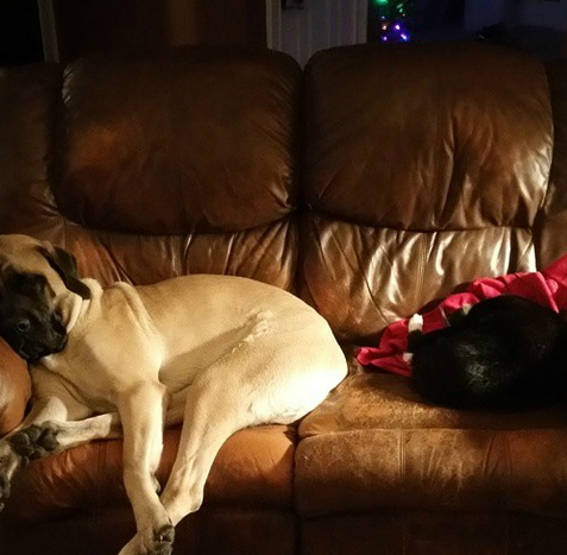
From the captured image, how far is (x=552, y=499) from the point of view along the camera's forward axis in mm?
1677

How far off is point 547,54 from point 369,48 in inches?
120

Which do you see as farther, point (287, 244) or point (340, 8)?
point (340, 8)

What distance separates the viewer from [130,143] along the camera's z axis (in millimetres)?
2227

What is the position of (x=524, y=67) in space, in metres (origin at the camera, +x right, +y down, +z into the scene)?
(0.69, -0.60, 2.27)

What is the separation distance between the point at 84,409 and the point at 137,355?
19cm

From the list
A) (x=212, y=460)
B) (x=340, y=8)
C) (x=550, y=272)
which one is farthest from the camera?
(x=340, y=8)

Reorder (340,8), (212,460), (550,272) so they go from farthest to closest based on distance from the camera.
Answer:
(340,8) > (550,272) > (212,460)

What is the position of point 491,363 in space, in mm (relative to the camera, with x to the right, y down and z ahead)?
(487, 200, 1863)

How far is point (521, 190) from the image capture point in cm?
221

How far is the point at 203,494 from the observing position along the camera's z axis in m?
1.72

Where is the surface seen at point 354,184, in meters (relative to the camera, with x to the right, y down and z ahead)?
(0.20, -0.26, 2.24)

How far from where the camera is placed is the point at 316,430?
182 centimetres

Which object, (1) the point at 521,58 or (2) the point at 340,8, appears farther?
(2) the point at 340,8

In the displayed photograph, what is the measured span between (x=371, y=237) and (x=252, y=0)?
2.54 metres

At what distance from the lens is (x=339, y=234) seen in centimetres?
230

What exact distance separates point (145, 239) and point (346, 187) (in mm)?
593

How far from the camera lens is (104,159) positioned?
2.23m

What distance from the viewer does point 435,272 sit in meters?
2.25

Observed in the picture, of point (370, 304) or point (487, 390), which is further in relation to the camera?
point (370, 304)

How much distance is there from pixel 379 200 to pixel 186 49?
74 centimetres

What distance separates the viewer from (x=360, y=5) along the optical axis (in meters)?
4.99

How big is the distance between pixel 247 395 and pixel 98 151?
859 millimetres
